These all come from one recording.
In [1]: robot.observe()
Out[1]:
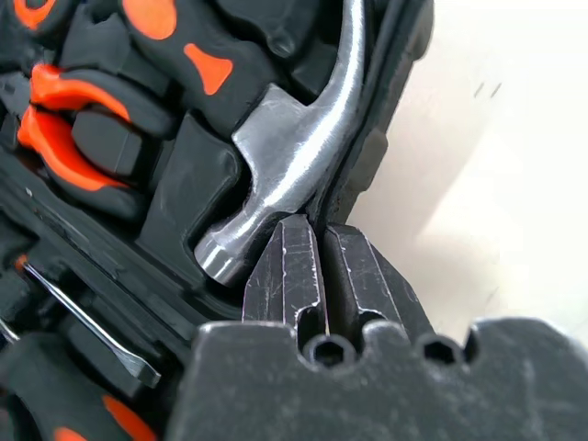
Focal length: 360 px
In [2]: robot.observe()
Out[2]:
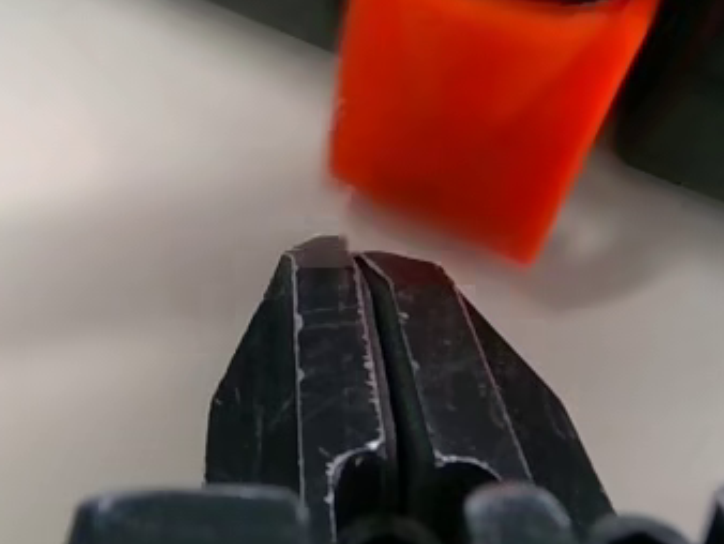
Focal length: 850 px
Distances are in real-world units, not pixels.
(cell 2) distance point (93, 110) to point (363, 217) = 43 mm
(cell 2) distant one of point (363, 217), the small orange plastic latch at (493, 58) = Point (363, 217)
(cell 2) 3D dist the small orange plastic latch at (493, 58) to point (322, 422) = 38 mm
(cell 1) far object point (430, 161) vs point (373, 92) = Point (430, 161)
